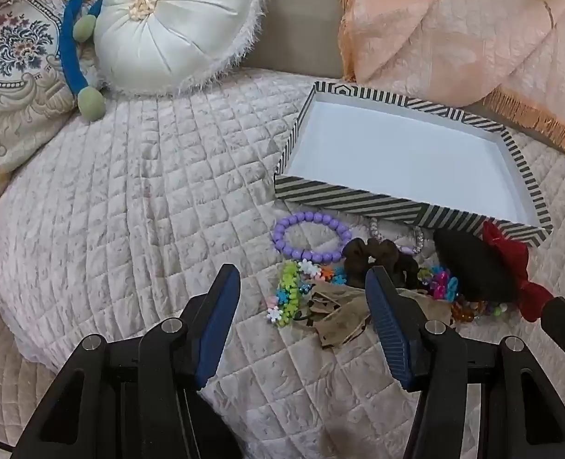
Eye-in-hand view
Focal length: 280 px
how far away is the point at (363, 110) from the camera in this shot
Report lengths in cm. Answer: The point at (363, 110) sits about 40.4 cm away.
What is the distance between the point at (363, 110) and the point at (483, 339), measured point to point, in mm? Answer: Estimated: 360 mm.
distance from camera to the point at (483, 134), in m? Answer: 0.366 m.
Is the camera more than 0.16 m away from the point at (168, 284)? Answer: yes
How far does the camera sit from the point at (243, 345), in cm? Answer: Somewhere near 21.2 cm.
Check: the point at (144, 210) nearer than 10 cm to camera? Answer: no
